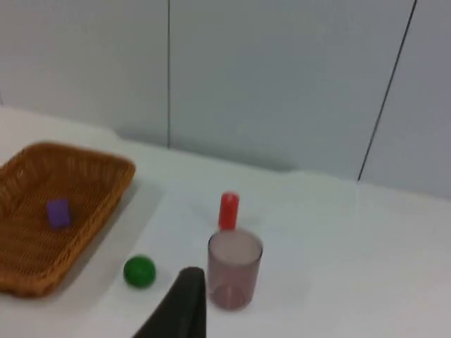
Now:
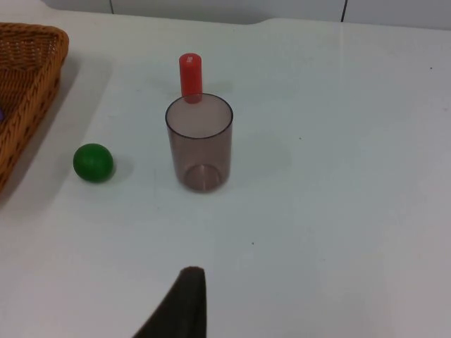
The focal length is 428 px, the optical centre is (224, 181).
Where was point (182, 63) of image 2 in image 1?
[223, 200]
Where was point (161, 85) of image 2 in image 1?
[202, 213]
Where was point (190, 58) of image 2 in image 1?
[231, 196]
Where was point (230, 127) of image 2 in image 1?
[259, 260]
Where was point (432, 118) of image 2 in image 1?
[431, 275]
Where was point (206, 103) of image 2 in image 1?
[242, 237]
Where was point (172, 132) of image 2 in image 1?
[211, 256]
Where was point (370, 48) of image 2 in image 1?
[380, 206]
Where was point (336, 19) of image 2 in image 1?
[353, 177]
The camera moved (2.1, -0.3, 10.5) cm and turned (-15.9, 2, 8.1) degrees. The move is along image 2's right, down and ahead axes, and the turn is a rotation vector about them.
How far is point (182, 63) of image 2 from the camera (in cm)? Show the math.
In image 1: (223, 200)
Lens distortion: small
Without the rotation = (223, 200) rotated by (15.9, -2, -8.1) degrees = (202, 81)
Disparity in x = 202 - 182 = 20 px
Pixels from centre = 202 - 224 = -22 px
Depth = (focal length * move right - pixels from centre * move ahead) / disparity = (428 * 2.1 - (-22) * 10.5) / 20 = (898.8 - (-231)) / 20 = 1129.8 / 20 = 56.5 cm
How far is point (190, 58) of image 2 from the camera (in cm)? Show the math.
In image 1: (231, 196)
Lens distortion: small
Without the rotation = (231, 196) rotated by (15.9, -2, -8.1) degrees = (209, 75)
Disparity in x = 209 - 190 = 19 px
Pixels from centre = 209 - 224 = -15 px
Depth = (focal length * move right - pixels from centre * move ahead) / disparity = (428 * 2.1 - (-15) * 10.5) / 19 = (898.8 - (-157.5)) / 19 = 1056.3 / 19 = 55.6 cm
